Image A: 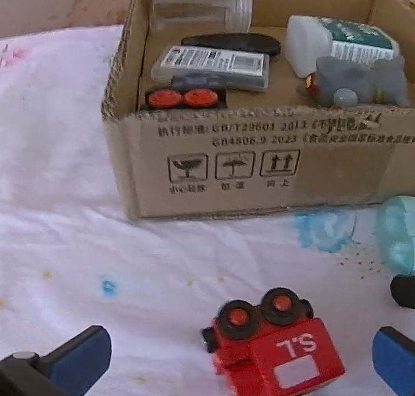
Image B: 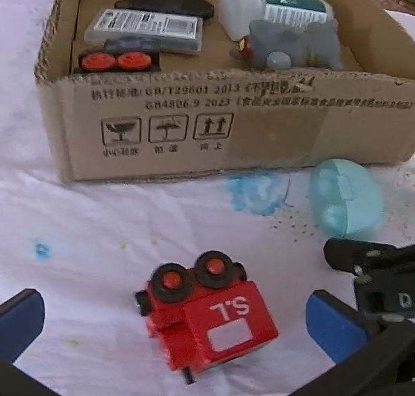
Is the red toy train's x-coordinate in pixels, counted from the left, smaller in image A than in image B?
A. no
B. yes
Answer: A
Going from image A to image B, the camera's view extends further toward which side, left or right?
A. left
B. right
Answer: B
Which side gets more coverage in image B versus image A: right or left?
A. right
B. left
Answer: A
